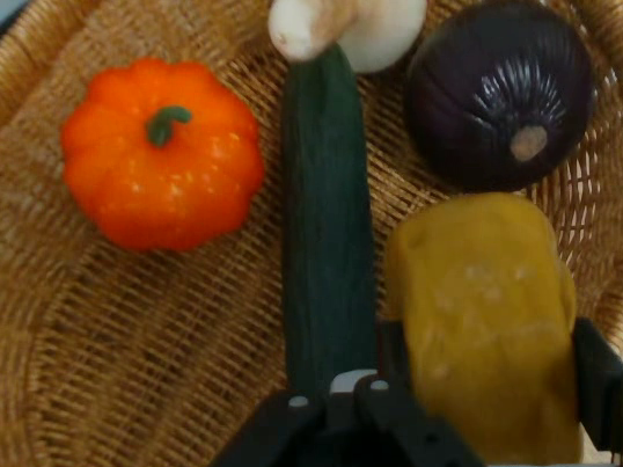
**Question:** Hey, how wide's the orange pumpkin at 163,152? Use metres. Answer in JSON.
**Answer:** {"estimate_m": 0.076}

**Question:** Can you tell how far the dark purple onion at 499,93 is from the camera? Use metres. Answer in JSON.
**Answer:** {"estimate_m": 0.277}

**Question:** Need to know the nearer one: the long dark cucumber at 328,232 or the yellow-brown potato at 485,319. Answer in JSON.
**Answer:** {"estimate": "yellow-brown potato"}

